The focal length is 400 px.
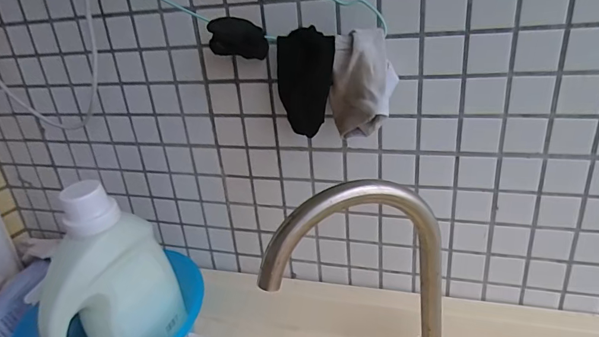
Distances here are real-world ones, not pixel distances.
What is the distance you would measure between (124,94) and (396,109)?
1.365 feet

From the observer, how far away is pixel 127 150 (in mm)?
684

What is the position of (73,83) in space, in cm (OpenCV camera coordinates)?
(-36.7, -13.7, 66.2)

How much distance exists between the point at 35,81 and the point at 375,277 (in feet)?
2.131

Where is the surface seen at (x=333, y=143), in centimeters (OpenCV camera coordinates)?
(4.9, -3.5, 56.9)

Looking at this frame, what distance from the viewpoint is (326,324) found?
655 mm

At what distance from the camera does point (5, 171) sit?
79.2cm

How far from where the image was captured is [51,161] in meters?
0.752

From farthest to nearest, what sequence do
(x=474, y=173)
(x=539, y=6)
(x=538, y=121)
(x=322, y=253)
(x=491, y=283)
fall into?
1. (x=322, y=253)
2. (x=491, y=283)
3. (x=474, y=173)
4. (x=538, y=121)
5. (x=539, y=6)

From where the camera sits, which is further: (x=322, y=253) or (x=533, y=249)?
(x=322, y=253)

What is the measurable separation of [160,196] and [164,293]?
0.627 feet

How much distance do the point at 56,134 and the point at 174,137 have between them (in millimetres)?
243

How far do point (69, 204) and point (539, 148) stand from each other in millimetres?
561

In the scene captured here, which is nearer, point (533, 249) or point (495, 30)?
point (495, 30)

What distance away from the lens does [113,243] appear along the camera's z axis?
492mm

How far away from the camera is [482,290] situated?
591mm

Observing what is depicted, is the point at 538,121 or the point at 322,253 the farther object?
the point at 322,253

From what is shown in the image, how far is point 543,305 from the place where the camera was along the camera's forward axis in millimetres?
574

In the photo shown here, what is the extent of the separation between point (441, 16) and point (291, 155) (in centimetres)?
27.1

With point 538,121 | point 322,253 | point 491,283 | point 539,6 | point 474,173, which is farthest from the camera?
point 322,253

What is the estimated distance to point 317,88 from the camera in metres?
0.489

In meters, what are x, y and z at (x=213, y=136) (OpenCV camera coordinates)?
(-0.132, -0.050, 0.623)

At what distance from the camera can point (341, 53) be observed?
471mm
